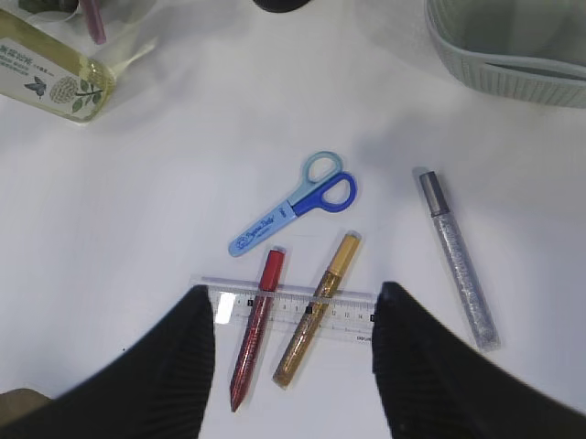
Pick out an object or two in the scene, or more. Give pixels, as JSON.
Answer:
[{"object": "clear ruler", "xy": [291, 306]}]

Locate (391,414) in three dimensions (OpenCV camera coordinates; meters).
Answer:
(0.022, 0.049, 0.104)

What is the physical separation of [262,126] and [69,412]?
34.9 centimetres

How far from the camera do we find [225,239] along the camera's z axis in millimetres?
397

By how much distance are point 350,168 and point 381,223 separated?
5.2 cm

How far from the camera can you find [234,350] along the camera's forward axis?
378mm

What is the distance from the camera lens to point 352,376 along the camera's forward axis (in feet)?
1.121

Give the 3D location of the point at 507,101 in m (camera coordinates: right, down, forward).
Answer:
(0.156, -0.074, 0.331)

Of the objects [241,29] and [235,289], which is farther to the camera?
[241,29]

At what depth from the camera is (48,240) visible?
46.9 cm

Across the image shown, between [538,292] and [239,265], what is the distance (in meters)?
0.228

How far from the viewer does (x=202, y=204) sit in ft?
1.346

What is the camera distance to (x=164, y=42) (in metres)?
0.454

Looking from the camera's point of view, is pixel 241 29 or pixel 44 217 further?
pixel 44 217

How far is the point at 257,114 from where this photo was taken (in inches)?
15.89

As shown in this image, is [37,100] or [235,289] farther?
[37,100]

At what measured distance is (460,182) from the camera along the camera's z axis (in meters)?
0.335

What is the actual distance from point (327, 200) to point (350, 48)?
132 mm
